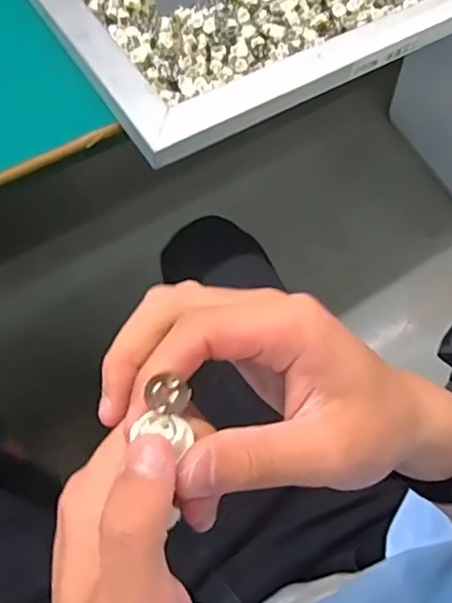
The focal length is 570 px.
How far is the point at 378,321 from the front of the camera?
4.297 ft

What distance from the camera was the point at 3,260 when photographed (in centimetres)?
118.9

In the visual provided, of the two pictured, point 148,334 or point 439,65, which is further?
point 439,65

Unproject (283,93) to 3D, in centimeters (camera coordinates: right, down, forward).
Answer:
(5.4, -19.8, 52.7)

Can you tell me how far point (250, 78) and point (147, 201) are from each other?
0.759 metres

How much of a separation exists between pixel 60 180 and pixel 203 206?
317mm

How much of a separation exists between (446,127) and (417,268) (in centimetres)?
34.0

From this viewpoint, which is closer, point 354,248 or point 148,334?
point 148,334

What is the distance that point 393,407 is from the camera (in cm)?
23.4

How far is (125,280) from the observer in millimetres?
1284

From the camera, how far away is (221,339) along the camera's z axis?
0.209 metres

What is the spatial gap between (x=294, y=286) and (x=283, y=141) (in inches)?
13.01

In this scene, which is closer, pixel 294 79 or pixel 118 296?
pixel 294 79

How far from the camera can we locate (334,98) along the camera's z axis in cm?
122.6

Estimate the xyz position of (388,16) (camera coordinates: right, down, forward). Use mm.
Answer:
(174, -304, 592)

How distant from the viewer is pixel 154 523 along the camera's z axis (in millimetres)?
176

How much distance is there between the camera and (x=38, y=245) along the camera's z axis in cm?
121.3

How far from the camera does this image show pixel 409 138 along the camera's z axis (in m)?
1.455

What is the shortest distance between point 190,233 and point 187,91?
0.725 ft

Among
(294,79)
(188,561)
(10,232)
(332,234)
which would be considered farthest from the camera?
(332,234)

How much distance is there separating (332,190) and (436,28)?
70.1 centimetres

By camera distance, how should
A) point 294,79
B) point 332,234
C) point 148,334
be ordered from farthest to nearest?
1. point 332,234
2. point 294,79
3. point 148,334

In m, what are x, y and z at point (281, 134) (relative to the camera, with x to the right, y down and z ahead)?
(0.124, -0.374, 1.249)
